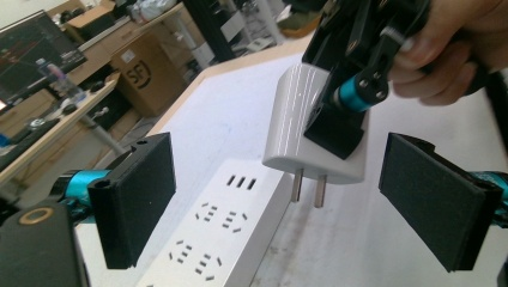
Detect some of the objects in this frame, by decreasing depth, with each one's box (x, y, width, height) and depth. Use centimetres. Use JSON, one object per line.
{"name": "cardboard box", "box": [110, 33, 76, 84], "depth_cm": 304.8}
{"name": "cardboard box", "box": [64, 1, 51, 43], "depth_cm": 297.1}
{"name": "black computer monitor", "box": [0, 11, 86, 104], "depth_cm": 159.6}
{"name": "clear plastic bottle", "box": [36, 59, 50, 45], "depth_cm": 153.6}
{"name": "black keyboard", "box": [0, 118, 60, 53], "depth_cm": 130.2}
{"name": "white power strip", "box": [138, 160, 154, 127], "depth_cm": 22.0}

